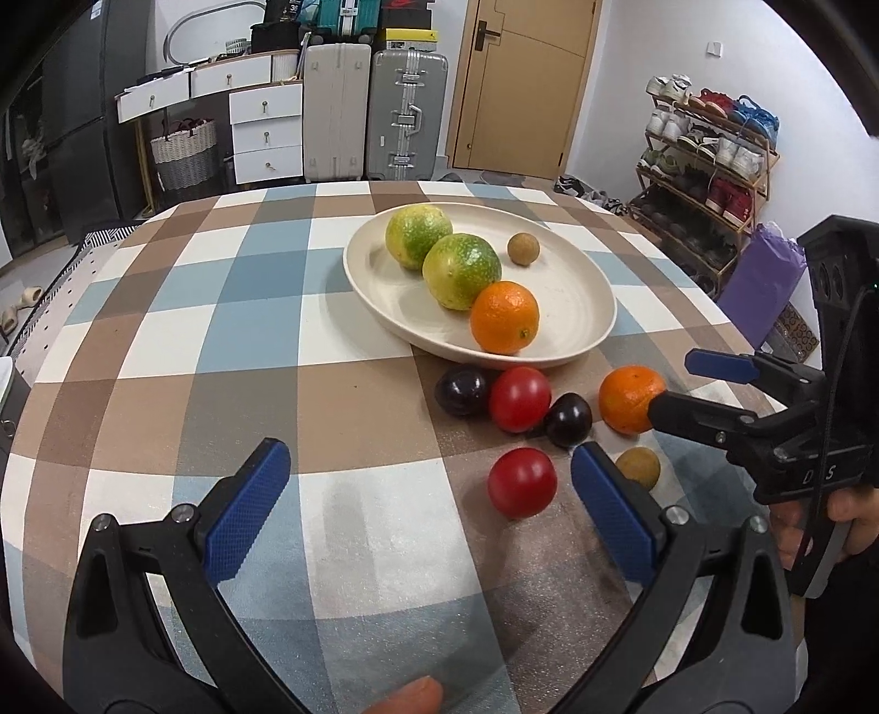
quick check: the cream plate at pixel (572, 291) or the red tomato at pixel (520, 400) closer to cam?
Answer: red tomato
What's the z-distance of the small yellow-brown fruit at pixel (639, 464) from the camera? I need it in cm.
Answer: 15.9
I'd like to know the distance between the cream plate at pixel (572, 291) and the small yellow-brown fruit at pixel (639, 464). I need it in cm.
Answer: 19.4
